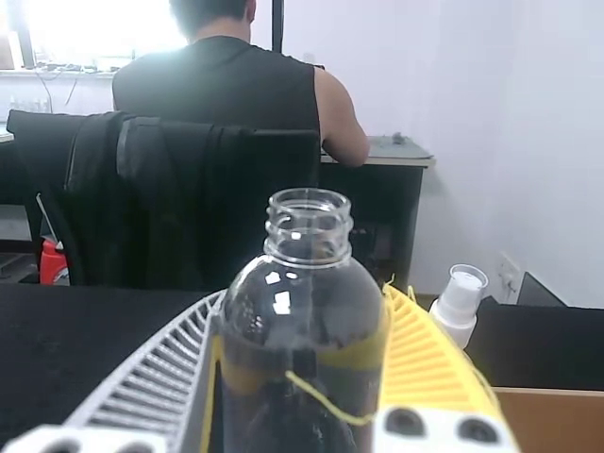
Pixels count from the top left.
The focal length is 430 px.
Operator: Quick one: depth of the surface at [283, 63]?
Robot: About 0.77 m
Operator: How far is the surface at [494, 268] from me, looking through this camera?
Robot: About 1.73 m
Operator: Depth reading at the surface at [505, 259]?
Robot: About 1.63 m
